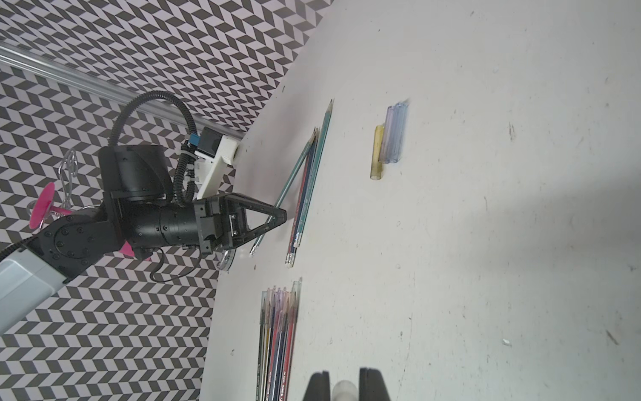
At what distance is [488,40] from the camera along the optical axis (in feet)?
0.635

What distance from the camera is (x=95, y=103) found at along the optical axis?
0.730 m

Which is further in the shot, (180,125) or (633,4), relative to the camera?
(180,125)

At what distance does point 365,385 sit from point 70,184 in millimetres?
819

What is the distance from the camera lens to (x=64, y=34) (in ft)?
2.028

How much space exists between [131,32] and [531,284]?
2.418 feet

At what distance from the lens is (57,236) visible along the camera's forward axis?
338 mm

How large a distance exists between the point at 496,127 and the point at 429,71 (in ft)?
0.281

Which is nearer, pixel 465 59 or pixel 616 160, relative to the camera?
pixel 616 160

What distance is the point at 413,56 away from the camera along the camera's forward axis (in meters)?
0.256

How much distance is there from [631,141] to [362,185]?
0.591 ft

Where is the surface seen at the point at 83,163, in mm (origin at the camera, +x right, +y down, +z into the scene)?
(-556, -77, 699)

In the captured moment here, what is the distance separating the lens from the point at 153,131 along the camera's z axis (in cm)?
78.0

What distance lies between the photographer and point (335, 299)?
0.264m

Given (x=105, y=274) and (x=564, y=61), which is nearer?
(x=564, y=61)

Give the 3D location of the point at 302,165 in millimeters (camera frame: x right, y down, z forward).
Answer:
(-22, -44, 408)

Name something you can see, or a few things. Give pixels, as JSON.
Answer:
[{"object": "pale clear cover", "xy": [344, 400]}]

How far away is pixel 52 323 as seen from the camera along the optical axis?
61.1 cm
